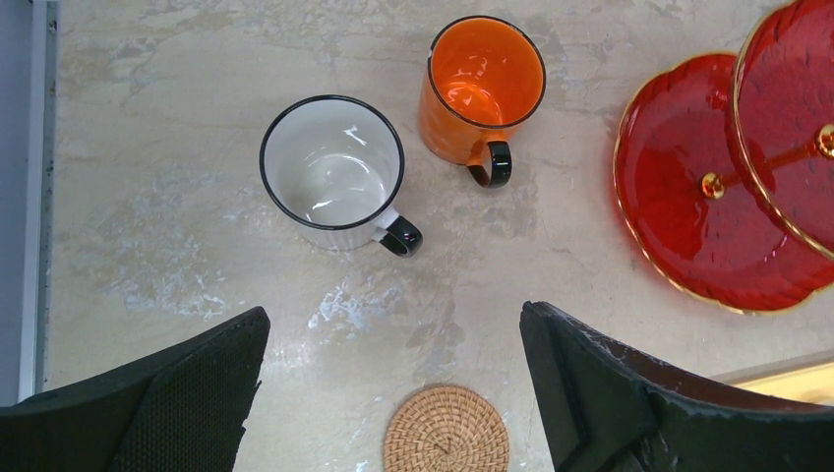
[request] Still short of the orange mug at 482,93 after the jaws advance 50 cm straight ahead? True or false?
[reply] false
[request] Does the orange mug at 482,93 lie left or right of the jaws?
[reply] I'd say right.
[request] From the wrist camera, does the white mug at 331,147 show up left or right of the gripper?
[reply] For the white mug at 331,147, it's left.
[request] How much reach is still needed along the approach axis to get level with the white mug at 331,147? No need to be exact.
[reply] Approx. 20 cm.
